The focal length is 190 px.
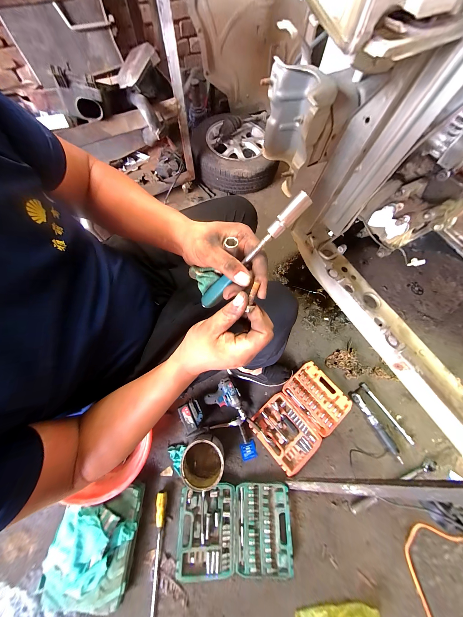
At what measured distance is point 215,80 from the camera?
4.279 ft

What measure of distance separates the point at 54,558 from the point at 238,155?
188.7cm

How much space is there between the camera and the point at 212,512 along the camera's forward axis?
2.269ft

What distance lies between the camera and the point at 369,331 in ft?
1.52

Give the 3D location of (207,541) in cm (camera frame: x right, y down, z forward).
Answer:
(-8.2, 79.3, 66.1)

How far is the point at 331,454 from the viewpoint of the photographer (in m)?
0.79

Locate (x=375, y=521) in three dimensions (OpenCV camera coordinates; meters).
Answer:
(0.525, 0.780, 0.712)

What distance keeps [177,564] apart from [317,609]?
457mm

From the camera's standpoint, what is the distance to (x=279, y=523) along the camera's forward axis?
685mm

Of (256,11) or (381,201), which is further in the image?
(256,11)

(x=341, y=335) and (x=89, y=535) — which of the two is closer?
(x=89, y=535)

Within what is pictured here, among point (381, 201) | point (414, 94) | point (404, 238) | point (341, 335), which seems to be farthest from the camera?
point (341, 335)

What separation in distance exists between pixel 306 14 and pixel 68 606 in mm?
2900

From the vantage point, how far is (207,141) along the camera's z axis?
1.20m

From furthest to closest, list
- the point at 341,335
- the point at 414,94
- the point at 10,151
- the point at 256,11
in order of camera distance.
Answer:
the point at 256,11
the point at 341,335
the point at 414,94
the point at 10,151

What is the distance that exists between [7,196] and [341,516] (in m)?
1.19

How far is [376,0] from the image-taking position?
0.587ft

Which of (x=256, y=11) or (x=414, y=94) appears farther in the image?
(x=256, y=11)

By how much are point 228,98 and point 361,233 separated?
1589 mm

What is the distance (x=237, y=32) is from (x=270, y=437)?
7.200 ft

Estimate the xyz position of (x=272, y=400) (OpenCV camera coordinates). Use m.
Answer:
(0.176, 0.396, 0.839)

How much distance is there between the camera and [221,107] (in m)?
1.48

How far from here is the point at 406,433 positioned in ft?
2.61
